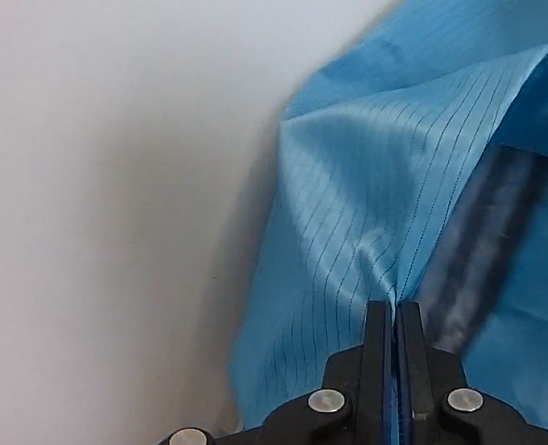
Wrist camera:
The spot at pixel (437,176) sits 13.3 cm from the camera.
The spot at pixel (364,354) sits 9.9 cm from the camera.
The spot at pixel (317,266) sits 14.7 cm from the camera.
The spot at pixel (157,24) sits 22.5 cm from the camera.
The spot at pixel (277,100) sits 26.7 cm from the camera.
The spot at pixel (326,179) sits 16.3 cm from the camera.
